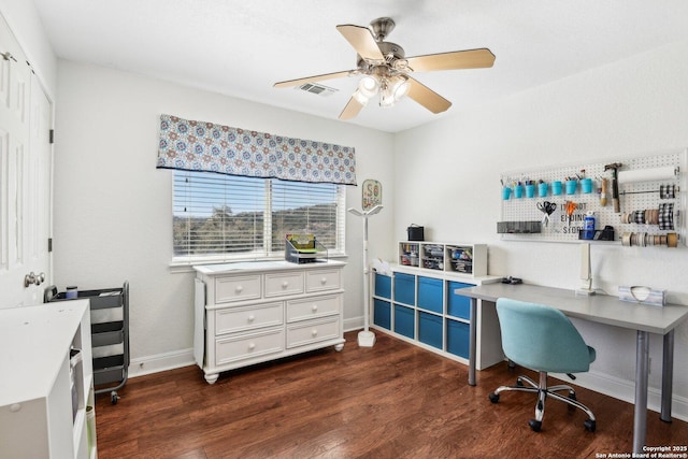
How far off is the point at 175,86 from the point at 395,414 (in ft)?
10.4

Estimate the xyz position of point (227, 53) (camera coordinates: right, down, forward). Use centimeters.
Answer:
(-84, -127, 249)

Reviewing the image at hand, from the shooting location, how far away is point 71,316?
1251mm

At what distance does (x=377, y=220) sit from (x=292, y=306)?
169 centimetres

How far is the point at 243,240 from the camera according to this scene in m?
3.43

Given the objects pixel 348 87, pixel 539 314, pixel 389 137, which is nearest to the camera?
pixel 539 314

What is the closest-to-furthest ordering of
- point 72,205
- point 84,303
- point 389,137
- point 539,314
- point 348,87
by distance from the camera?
point 84,303 < point 539,314 < point 72,205 < point 348,87 < point 389,137

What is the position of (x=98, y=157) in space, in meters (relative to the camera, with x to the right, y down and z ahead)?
(-1.93, -0.57, 2.71)

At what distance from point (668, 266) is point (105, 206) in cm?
416

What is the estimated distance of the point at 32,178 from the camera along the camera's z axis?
1.97 metres

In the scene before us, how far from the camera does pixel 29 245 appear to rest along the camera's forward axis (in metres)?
1.91

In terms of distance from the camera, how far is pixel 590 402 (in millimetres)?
2498

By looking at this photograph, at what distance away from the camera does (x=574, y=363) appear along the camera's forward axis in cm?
208

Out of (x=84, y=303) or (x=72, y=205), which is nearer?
(x=84, y=303)

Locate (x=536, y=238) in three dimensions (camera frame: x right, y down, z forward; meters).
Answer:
(1.70, 0.08, 3.03)

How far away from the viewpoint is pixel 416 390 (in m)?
2.67

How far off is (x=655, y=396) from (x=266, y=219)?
343 centimetres

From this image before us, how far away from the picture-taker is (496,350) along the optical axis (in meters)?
3.18

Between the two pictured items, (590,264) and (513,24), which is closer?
(513,24)

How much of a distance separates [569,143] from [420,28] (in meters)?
1.63

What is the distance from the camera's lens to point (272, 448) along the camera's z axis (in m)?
1.97

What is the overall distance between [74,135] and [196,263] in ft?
4.41

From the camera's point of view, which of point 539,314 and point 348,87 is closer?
point 539,314
